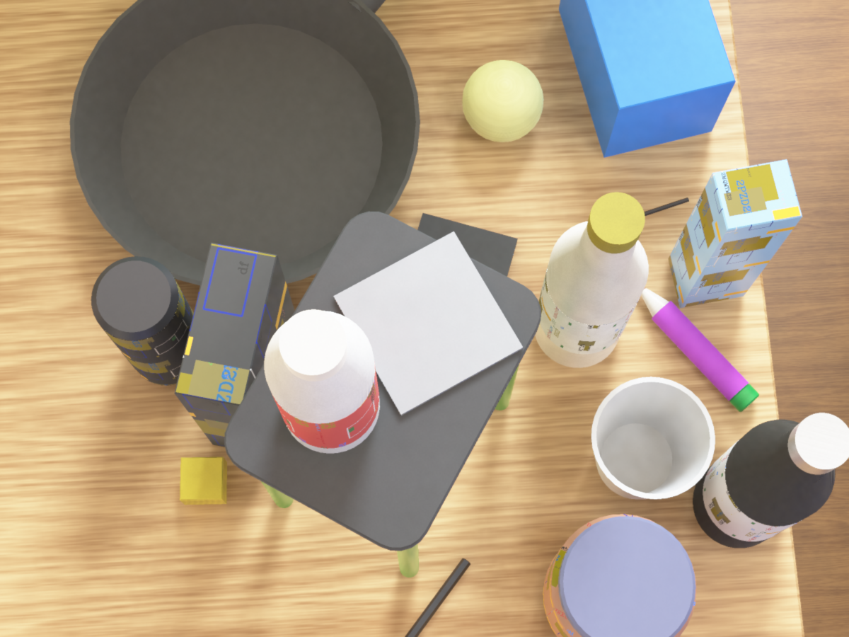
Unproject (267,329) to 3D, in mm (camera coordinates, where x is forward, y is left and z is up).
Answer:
(918, 94, -7)

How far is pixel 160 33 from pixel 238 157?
106 millimetres

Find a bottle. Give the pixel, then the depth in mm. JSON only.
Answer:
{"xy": [323, 380], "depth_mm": 696}

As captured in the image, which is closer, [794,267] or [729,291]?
[729,291]

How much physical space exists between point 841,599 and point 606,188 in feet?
2.997

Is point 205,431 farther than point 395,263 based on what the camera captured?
Yes

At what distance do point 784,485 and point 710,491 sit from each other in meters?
0.110

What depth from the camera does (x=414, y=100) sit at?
3.464ft

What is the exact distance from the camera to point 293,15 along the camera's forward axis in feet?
3.628

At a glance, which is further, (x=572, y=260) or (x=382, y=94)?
(x=382, y=94)

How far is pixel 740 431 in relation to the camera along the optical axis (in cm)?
104.2

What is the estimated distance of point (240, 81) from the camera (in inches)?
43.46

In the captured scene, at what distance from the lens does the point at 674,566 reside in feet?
3.034

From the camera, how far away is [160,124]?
1095 mm

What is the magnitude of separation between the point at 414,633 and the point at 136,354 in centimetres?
25.5

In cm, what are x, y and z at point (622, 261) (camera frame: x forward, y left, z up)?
(86.9, -11.2, 3.2)

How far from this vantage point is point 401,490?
2.640ft

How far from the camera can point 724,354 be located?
1.056 m

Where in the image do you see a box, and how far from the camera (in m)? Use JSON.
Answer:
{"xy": [230, 333], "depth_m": 0.888}
